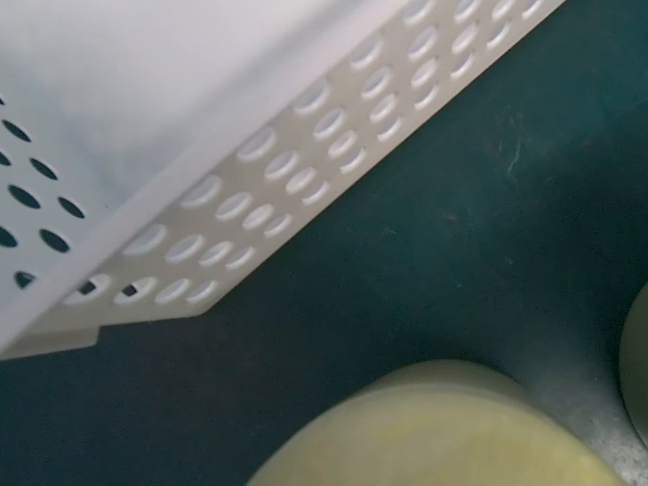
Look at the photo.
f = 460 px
What distance is the surface at <556, 120> from the camera at?
The depth is 14.8 cm.
What distance is the surface at <351, 357> from the camera at?
The depth is 16.0 cm.
What distance is the surface at <631, 237> from the camera at?
The depth is 13.7 cm.
What distance is the surface at <6, 239> from the camera at?
The depth is 14.4 cm.
What distance is the surface at <396, 339> from the camera at?
The depth is 15.6 cm.
What distance is the surface at <211, 371> from the camera at?
The depth is 17.3 cm.
Compute the depth of the surface at <597, 98> in camera coordinates.
It's about 14.4 cm away.
